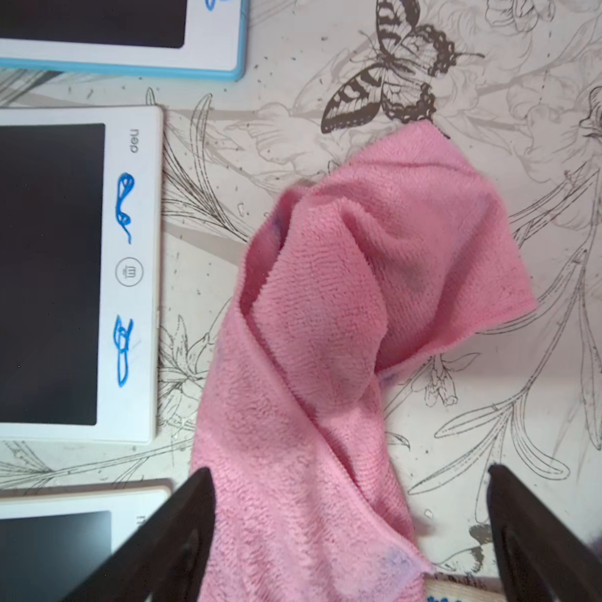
Operator: Would the tablet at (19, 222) have to move rightward in the picture to reach its centre?
Robot: yes
Operator: Would the tablet be on the left or right hand side of a person looking over the camera's shoulder?
Robot: left
